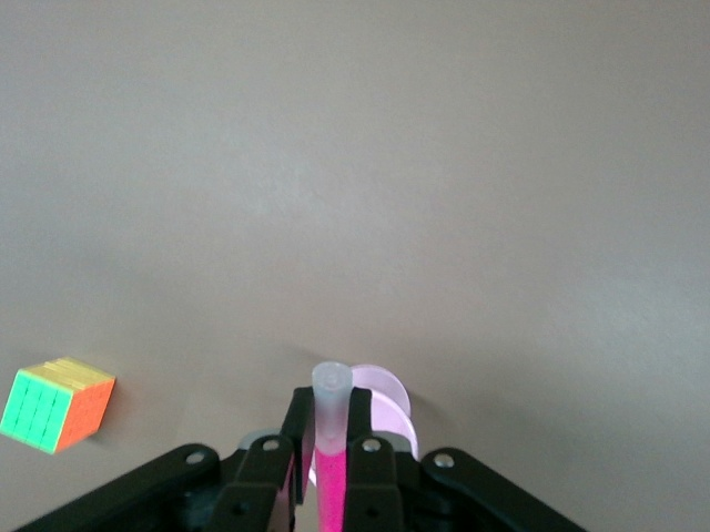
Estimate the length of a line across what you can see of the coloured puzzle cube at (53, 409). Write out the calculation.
Real span ≈ 8.6 cm
Endpoints: (39, 449), (72, 360)
Span in the image = √((72 − 39)² + (449 − 360)²) = 95 px
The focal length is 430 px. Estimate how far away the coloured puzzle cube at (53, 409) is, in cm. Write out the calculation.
Distance from the camera = focal length × real span / span in the image = 430 × 8.6 / 95 = 38.9 cm
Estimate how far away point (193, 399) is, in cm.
43.8
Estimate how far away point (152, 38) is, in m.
0.445
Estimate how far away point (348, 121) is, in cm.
42.5
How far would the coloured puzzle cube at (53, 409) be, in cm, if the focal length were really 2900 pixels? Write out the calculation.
Distance from the camera = focal length × real span / span in the image = 2900 × 8.6 / 95 = 262.5 cm
